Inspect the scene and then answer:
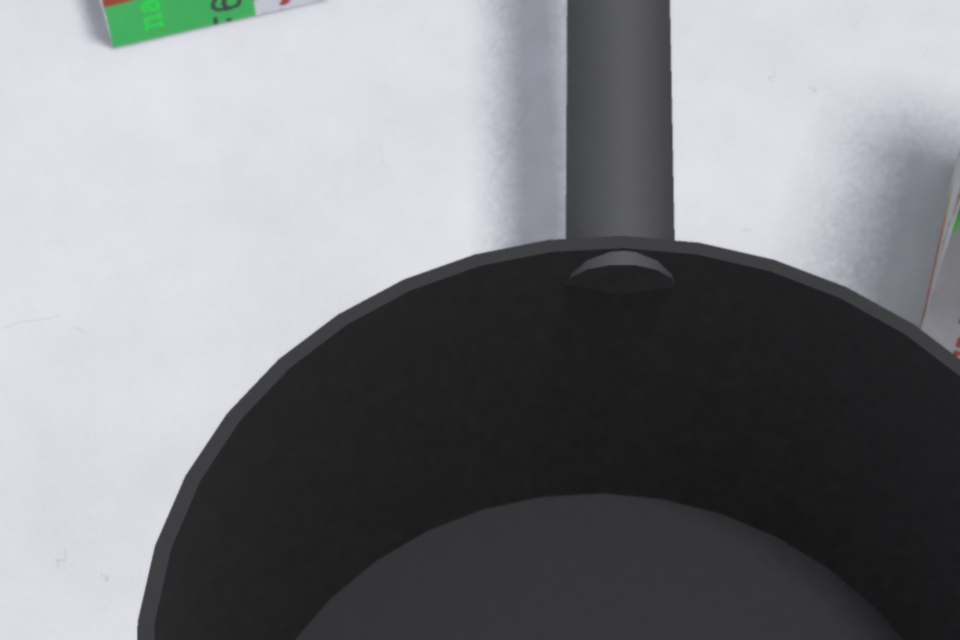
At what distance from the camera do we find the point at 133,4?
0.539 meters

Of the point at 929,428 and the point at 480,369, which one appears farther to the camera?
the point at 480,369

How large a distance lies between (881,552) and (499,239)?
13.4 centimetres

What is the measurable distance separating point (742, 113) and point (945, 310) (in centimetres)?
8.9

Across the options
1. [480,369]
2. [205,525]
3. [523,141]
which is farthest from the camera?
[523,141]

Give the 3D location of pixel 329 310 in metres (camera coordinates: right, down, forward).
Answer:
(-0.037, -0.002, 0.501)

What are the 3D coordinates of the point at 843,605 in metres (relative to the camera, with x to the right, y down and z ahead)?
(0.081, 0.064, 0.450)

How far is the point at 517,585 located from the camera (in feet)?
1.486

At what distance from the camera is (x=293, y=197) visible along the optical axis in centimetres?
52.1

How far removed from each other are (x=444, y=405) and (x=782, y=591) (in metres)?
0.091

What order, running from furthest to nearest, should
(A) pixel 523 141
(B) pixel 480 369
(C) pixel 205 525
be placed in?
(A) pixel 523 141
(B) pixel 480 369
(C) pixel 205 525

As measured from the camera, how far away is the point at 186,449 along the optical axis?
1.569 ft

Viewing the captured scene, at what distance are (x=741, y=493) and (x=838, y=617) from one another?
35 mm

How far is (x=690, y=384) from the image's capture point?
1.400 ft

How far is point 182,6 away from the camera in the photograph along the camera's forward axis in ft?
1.789

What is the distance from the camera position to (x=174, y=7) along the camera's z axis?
54.5 centimetres

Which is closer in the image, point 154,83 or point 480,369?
point 480,369

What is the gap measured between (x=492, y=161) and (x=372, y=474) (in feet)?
0.417

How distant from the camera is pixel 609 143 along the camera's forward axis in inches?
15.89

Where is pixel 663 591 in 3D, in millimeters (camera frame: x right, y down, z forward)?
(41, 61, 452)

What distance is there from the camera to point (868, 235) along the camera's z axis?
1.686 ft

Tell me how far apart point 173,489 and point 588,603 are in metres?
0.101
